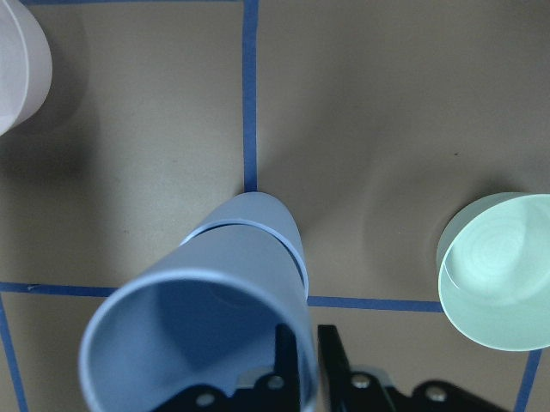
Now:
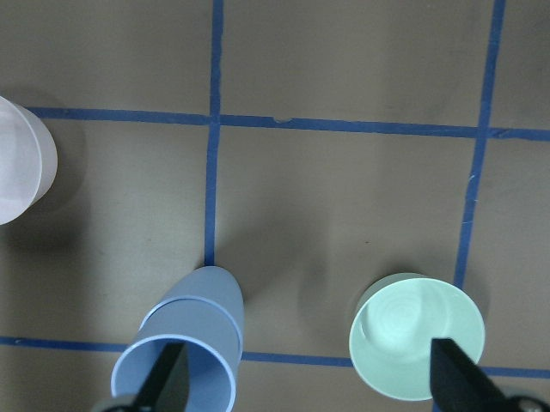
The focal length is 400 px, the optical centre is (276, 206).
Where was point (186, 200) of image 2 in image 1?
[219, 107]
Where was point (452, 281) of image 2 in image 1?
out of view
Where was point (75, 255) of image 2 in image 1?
[86, 184]
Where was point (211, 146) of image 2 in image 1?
[248, 30]
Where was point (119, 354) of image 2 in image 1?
hidden
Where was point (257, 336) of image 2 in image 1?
[312, 276]
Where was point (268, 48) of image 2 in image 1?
out of view
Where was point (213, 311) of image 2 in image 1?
[267, 239]
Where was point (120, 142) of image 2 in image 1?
[129, 31]
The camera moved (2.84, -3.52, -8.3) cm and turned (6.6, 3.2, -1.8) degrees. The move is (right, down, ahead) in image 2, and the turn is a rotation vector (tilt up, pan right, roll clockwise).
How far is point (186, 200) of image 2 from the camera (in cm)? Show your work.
In image 1: (219, 107)
Lens distortion: small
Corrected for the turn = (219, 107) rotated by (-6.6, -3.2, 1.8) degrees = (200, 152)
Shift in y = 152 - 200 = -48 px
Pixels from centre = 152 - 206 = -54 px
Depth = (focal length * move down - pixels from centre * move ahead) / shift = (400 * (-3.52) - (-54) * (-8.3)) / (-48) = (-1408 - 448.2) / (-48) = -1856.2 / (-48) = 38.7 cm
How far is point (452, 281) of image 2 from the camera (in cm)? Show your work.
In image 1: out of view, so can't triangulate
Estimated depth ~ 39.1 cm
